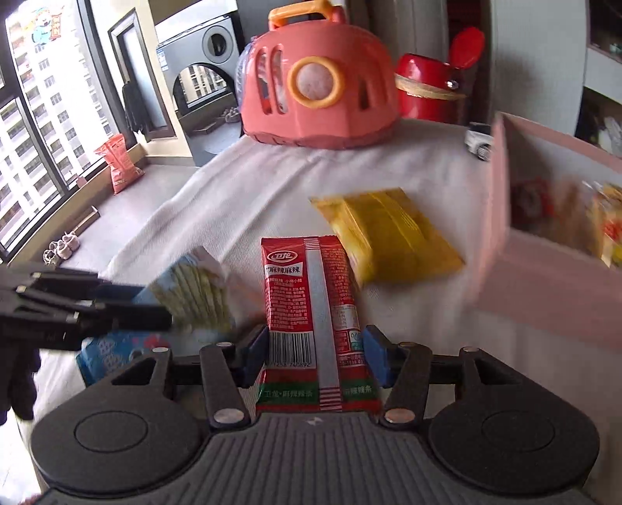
Pixel (x=231, y=28) sits 84.3 cm from the camera.
Pixel (x=555, y=267) and pixel (x=166, y=249) are 30.5 cm apart.
The 3D distance between pixel (x=194, y=298) and pixel (x=496, y=352) comes to 19.5 cm.
